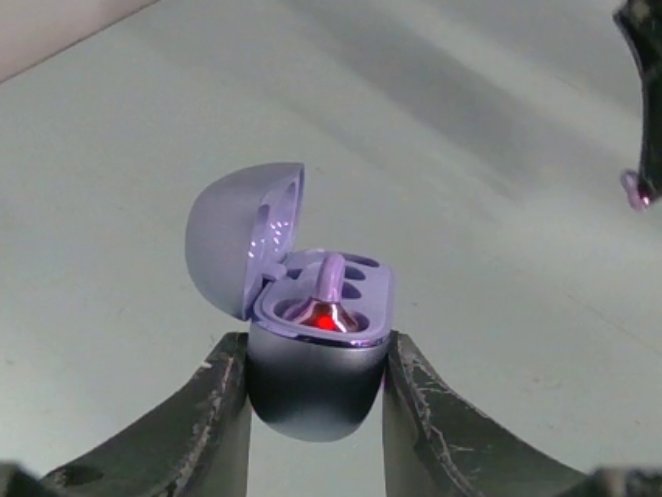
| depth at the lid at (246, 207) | 130 mm. |
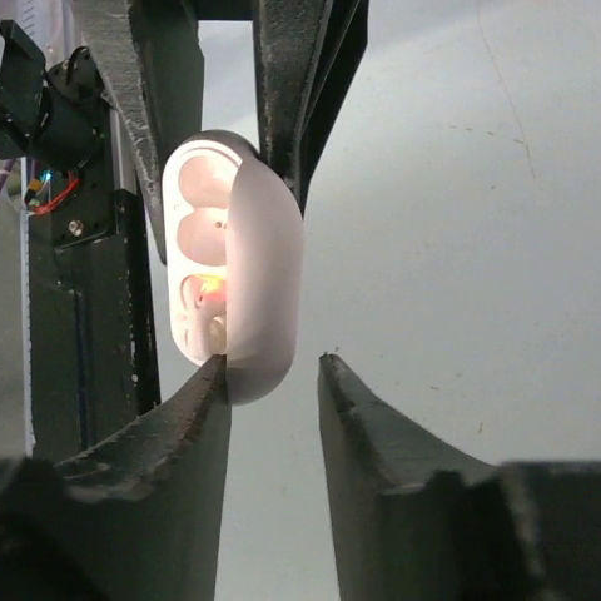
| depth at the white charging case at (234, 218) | 115 mm. |
